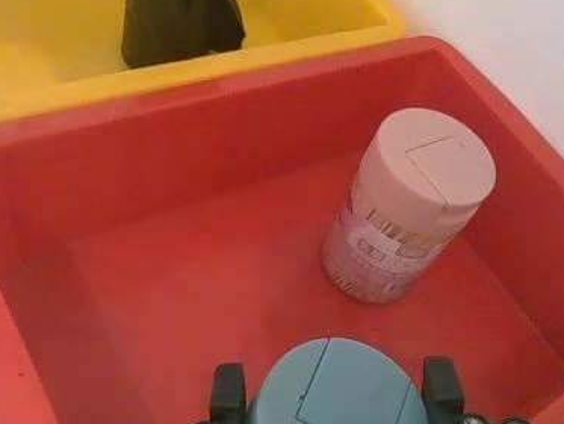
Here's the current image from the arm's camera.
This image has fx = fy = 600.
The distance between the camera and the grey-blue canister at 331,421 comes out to 14.8 cm.
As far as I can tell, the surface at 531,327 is 28.5 cm from the camera.
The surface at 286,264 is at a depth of 27.6 cm.
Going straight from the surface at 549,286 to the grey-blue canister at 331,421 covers 17.1 cm.
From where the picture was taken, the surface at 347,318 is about 26.6 cm away.
